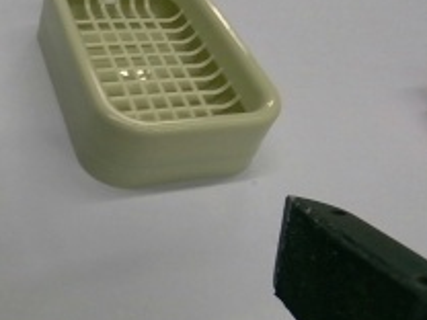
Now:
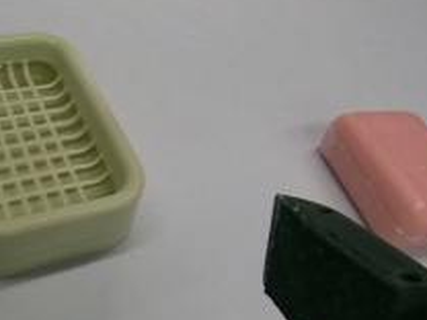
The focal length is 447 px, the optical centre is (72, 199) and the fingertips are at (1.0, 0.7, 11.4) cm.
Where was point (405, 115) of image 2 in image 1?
out of view
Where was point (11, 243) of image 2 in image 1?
[143, 144]
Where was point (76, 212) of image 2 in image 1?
[210, 122]
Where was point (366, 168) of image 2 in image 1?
out of view
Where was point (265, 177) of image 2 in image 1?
[379, 132]
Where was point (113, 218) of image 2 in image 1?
[245, 137]
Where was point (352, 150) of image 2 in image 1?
out of view
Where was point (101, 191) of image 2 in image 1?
[231, 112]
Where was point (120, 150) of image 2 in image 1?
[251, 74]
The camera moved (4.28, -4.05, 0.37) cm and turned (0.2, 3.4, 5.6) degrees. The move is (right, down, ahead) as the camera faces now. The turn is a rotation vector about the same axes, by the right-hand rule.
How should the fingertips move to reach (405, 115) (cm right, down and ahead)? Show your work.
Same point in image 1: out of view, so can't triangulate
Depth ≈ 25.1 cm
Right of the camera ≈ 18.9 cm
Down from the camera ≈ -4.7 cm
Offset = (right, down, depth) − fingertips = (18.9, -4.7, 25.1) − (1.0, 0.7, 11.4) = (17.9, -5.4, 13.7) cm
If I closed now, would that point be between the fingertips? no
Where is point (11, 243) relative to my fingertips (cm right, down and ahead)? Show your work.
Same point in image 1: (143, 144)
Lens distortion: small
Without the rotation = (143, 144) rotated by (-0.2, -3.4, -5.6) degrees = (110, 141)
Disparity in y = 141 − 243 = -102 px
Pixels from centre = 141 − 199 = -58 px
Depth = (focal length × move down − pixels from centre × move ahead) ÷ disparity = (447 × (-4.05) − (-58) × 0.37) ÷ (-102) = (-1810.35 − (-21.46)) ÷ (-102) = -1788.89 ÷ (-102) = 17.5 cm
Right of the camera = (x − centre x) × depth ÷ focal length = (11 − 72) × 17.5 ÷ 447 = -2.4 cm
Down from the camera = (y − centre y) × depth ÷ focal length = (243 − 199) × 17.5 ÷ 447 = 1.7 cm
Offset = (right, down, depth) − fingertips = (-2.4, 1.7, 17.5) − (1.0, 0.7, 11.4) = (-3.4, 1.0, 6.1) cm
If I closed now, would that point be between the fingertips? no
